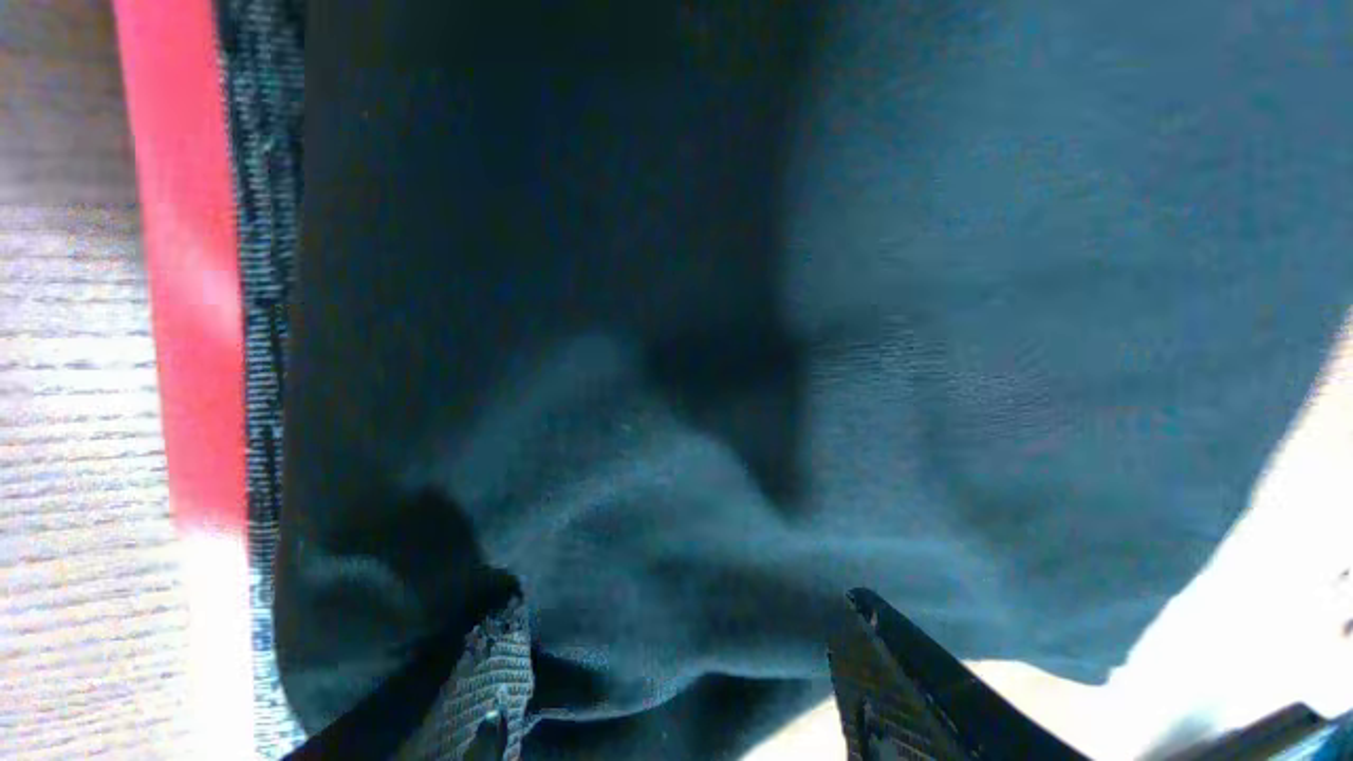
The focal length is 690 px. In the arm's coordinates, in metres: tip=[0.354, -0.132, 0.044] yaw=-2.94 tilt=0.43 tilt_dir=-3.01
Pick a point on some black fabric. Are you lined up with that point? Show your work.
Black fabric: pixel (825, 297)
Where the gripper would land: (589, 475)
Gap right in the picture ≈ 0.048 m
Gap up in the picture ≈ 0.028 m
Picture right, in the arm's axes = (cos(yaw), sin(yaw)) = (cos(-2.94), sin(-2.94)) = (-0.980, -0.200)
Picture up, in the arm's axes = (-sin(yaw), cos(yaw)) = (0.200, -0.980)
Move = gap right × picture right + gap up × picture up = 0.048 × (-0.980, -0.200) + 0.028 × (0.200, -0.980) = (-0.041, -0.037) m
New position = tip + move = (0.354, -0.132) + (-0.041, -0.037) = (0.313, -0.169) m
Distance to move = √((-0.041)² + (-0.037)²) = 0.055 m
Lined up (within 0.02 m)? 0.055 ≥ 0.02, so no
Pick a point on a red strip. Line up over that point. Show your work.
Red strip: pixel (149, 39)
Where the gripper would land: (589, 475)
Gap right in the picture ≈ -0.049 m
Gap up in the picture ≈ 0.072 m
Picture right, in the arm's axes = (cos(yaw), sin(yaw)) = (cos(-2.94), sin(-2.94)) = (-0.980, -0.200)
Picture up, in the arm's axes = (-sin(yaw), cos(yaw)) = (0.200, -0.980)
Move = gap right × picture right + gap up × picture up = -0.049 × (-0.980, -0.200) + 0.072 × (0.200, -0.980) = (0.062, -0.061) m
New position = tip + move = (0.354, -0.132) + (0.062, -0.061) = (0.416, -0.193) m
Distance to move = √(0.062² + (-0.061)²) = 0.087 m
Lined up already (within 0.02 m)? 0.087 ≥ 0.02, so no
